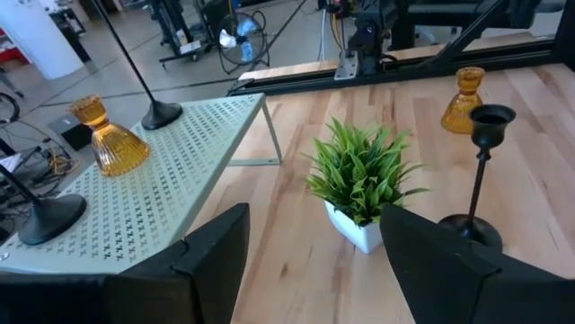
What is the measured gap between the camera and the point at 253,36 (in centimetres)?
336.5

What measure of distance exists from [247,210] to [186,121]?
1.253 ft

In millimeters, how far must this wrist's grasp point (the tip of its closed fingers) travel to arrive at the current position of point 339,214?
234

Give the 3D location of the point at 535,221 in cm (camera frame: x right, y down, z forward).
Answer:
(28.4, 6.6, 33.3)

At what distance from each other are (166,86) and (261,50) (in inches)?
48.54

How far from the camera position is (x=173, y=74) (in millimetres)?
3827

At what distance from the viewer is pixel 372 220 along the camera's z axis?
30.0 cm

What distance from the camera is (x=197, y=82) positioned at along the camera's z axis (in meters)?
3.398

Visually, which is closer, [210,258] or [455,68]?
[210,258]

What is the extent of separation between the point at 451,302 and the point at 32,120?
4933mm

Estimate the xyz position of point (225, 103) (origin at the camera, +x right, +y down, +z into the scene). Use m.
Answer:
(-0.102, -0.098, 0.463)

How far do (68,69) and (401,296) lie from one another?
6.467 m

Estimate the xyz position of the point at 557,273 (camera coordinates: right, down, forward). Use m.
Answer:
(0.268, 0.108, 0.289)

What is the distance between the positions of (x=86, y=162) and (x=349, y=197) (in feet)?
9.790

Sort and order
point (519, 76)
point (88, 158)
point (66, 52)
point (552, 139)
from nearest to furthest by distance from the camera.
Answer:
point (552, 139), point (519, 76), point (88, 158), point (66, 52)

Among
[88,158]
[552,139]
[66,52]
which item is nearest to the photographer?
[552,139]

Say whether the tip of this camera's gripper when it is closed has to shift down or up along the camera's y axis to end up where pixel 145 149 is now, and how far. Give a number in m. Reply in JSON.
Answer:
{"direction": "up", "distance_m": 0.040}

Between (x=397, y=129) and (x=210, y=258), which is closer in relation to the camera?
(x=210, y=258)

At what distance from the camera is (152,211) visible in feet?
0.987

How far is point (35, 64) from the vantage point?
4849 mm

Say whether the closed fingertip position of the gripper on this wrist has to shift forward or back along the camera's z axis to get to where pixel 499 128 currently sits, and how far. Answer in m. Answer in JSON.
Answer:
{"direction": "forward", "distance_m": 0.117}

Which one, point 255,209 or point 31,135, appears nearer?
point 255,209

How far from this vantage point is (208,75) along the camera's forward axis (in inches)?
137.07

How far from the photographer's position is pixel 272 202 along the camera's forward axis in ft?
1.511

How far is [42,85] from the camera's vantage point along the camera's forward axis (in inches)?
198.91

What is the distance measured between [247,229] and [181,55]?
4.513 m

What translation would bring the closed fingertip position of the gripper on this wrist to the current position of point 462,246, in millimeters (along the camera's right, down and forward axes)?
(32, 1, -38)
